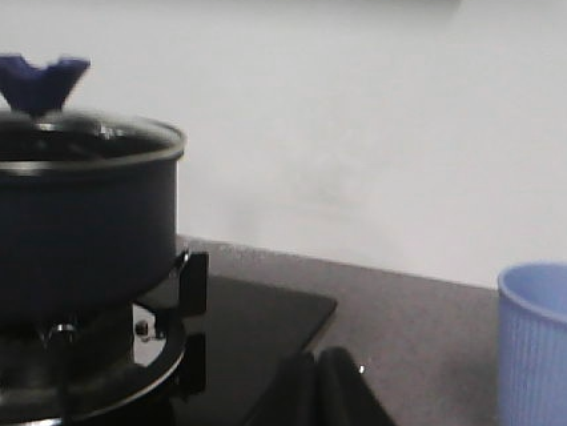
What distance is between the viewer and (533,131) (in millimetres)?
554

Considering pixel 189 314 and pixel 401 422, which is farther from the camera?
pixel 189 314

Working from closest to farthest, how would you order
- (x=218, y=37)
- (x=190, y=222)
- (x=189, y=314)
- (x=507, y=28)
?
(x=189, y=314) < (x=507, y=28) < (x=218, y=37) < (x=190, y=222)

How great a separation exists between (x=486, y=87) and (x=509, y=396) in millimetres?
319

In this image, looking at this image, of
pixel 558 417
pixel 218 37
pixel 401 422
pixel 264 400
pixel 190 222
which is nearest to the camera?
pixel 264 400

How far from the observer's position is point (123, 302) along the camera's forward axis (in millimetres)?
373

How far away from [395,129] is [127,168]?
1.027 ft

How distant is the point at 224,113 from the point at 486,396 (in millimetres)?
368

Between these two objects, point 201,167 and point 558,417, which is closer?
point 558,417

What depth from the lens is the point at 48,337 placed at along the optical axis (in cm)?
34.1

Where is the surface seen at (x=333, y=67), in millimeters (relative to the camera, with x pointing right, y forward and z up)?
(46, 600, 134)

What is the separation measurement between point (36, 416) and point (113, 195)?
126mm

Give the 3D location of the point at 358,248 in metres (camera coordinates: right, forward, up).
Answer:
(0.074, 0.633, -0.035)

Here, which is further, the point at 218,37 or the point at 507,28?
the point at 218,37

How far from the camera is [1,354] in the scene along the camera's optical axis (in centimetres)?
37.6

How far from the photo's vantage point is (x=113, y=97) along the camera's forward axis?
68.3 centimetres

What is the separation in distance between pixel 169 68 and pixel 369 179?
0.226 meters

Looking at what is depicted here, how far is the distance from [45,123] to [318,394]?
0.334 meters

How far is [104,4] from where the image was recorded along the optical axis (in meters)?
0.662

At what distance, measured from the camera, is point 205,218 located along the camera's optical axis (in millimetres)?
683

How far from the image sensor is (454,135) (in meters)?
0.577

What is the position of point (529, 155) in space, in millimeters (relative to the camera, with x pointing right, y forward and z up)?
(215, 560, 51)

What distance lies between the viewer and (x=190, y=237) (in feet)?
2.226
